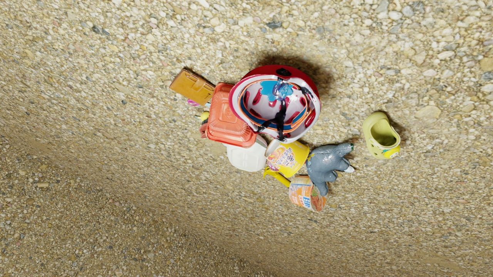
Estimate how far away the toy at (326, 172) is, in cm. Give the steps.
Edges: (325, 145), (325, 196)
Actual size ~ 18.0 cm
Size in the image = 196 - 145 = 51 px
Focal length ~ 350 px
Depth = focal length * actual size / size in the image = 350 * 18.0 / 51 = 123.5 cm
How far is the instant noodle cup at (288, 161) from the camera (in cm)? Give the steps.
Edges: (301, 143), (275, 171)
Actual size ~ 13.5 cm
Size in the image = sqrt((301 - 275)**2 + (171 - 143)**2) = 38 px
Depth = focal length * actual size / size in the image = 350 * 13.5 / 38 = 124.3 cm
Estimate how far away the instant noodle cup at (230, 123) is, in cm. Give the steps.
Edges: (231, 84), (231, 145)
Actual size ~ 18.2 cm
Size in the image = 145 - 84 = 61 px
Depth = focal length * actual size / size in the image = 350 * 18.2 / 61 = 104.4 cm
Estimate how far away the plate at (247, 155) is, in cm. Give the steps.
Edges: (227, 158), (265, 158)
Actual size ~ 14.6 cm
Size in the image = 265 - 227 = 38 px
Depth = focal length * actual size / size in the image = 350 * 14.6 / 38 = 134.5 cm
